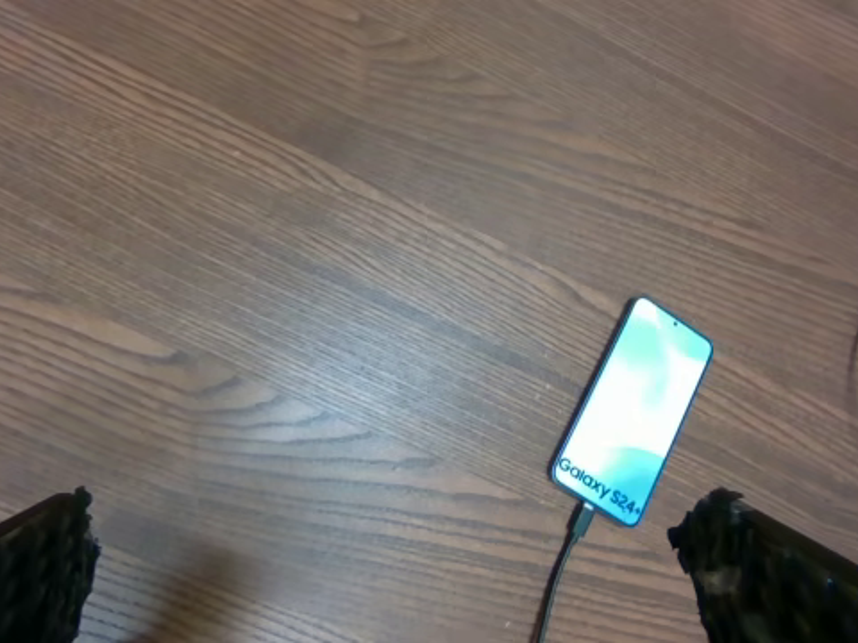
the phone est. width: 0.077 meters
the phone real-world length: 0.154 meters
